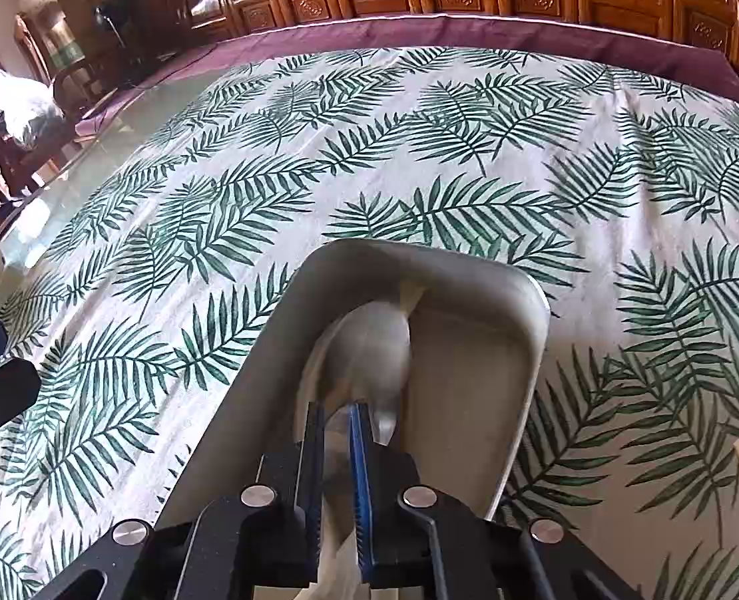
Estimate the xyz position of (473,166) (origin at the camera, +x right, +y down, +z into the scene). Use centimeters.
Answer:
(8.4, -10.6, 30.9)

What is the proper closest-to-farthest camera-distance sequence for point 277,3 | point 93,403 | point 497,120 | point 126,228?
1. point 93,403
2. point 497,120
3. point 126,228
4. point 277,3

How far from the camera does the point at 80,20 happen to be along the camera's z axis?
3.495 feet

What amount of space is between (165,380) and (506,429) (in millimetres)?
213

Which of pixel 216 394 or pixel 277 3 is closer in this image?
pixel 216 394

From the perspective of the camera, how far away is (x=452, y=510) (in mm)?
73

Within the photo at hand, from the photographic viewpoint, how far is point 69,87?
3.622ft

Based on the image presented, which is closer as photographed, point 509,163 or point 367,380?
point 367,380

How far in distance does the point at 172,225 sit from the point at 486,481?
1.111ft

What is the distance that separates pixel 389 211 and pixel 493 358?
0.139 metres

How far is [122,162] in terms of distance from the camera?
49.1 cm

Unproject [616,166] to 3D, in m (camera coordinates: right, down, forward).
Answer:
(0.206, -0.111, 0.282)

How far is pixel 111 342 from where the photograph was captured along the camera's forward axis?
0.280 meters

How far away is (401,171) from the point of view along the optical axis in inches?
12.71

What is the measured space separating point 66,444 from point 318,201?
0.906 ft

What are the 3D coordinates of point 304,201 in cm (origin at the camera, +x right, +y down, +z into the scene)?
(-5.2, -8.1, 32.5)

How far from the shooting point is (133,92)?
3.624 ft

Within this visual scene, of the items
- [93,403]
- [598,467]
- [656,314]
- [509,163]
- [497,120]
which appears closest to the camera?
[598,467]

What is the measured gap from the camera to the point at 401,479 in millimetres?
88

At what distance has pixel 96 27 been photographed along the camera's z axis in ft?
3.584

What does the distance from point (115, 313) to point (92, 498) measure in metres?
0.159

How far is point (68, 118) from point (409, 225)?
5.315 feet

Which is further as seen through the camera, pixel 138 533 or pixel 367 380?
pixel 367 380
